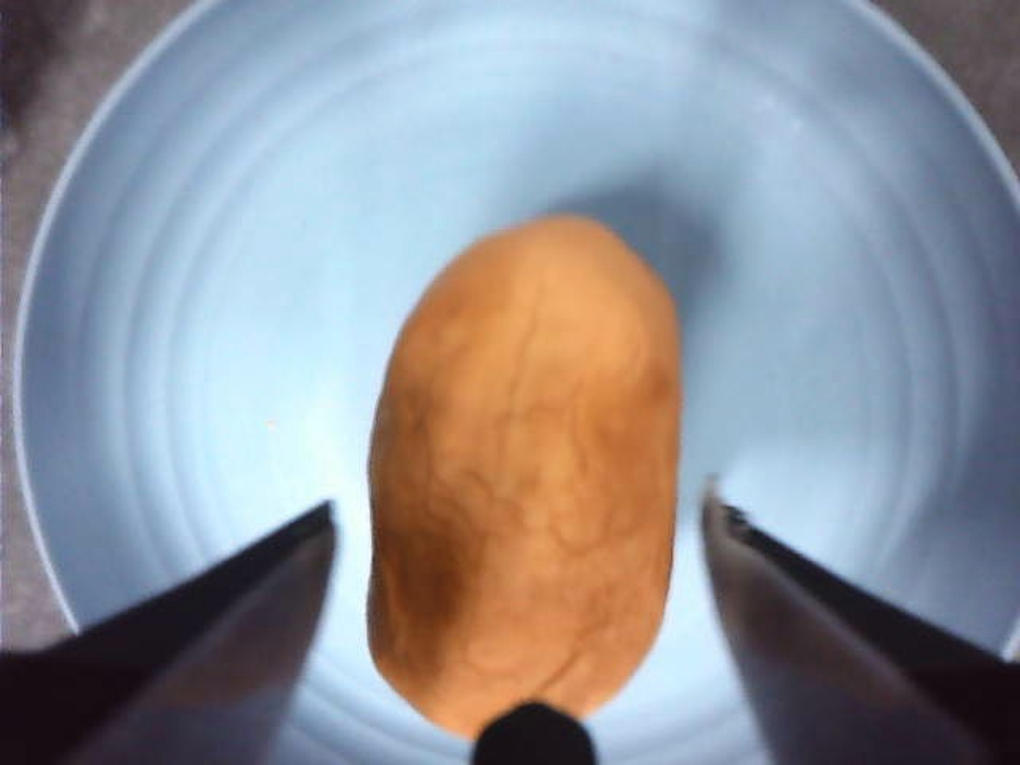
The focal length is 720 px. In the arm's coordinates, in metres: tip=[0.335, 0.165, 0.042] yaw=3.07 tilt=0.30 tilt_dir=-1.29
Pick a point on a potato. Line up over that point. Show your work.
Potato: pixel (526, 544)
Spot straight below the gripper: (522, 519)
Gap right in the picture ≈ 0.004 m
Gap up in the picture ≈ 0.005 m, ignoring height (the point only appears below the landing spot because of the viewpoint)
Picture right, in the arm's axes = (cos(yaw), sin(yaw)) = (cos(3.07), sin(3.07)) = (-0.997, 0.072)
Picture up, in the arm's axes = (-sin(yaw), cos(yaw)) = (-0.072, -0.997)
Move = gap right × picture right + gap up × picture up = 0.004 × (-0.997, 0.072) + 0.005 × (-0.072, -0.997) = (-0.004, -0.005) m
New position = tip + move = (0.335, 0.165) + (-0.004, -0.005) = (0.331, 0.160) m
Distance to move = √((-0.004)² + (-0.005)²) = 0.006 m
Already lined up (within 0.02 m)? 0.006 < 0.02, so yes
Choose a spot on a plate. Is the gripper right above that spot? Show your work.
Plate: pixel (193, 319)
Spot straight below the gripper: (522, 519)
Gap right in the picture ≈ -0.075 m
Gap up in the picture ≈ 0.036 m
Picture right, in the arm's axes = (cos(yaw), sin(yaw)) = (cos(3.07), sin(3.07)) = (-0.997, 0.072)
Picture up, in the arm's axes = (-sin(yaw), cos(yaw)) = (-0.072, -0.997)
Move = gap right × picture right + gap up × picture up = -0.075 × (-0.997, 0.072) + 0.036 × (-0.072, -0.997) = (0.072, -0.041) m
New position = tip + move = (0.335, 0.165) + (0.072, -0.041) = (0.407, 0.124) m
Distance to move = √(0.072² + (-0.041)²) = 0.083 m
Lined up (within 0.02 m)? 0.083 ≥ 0.02, so no
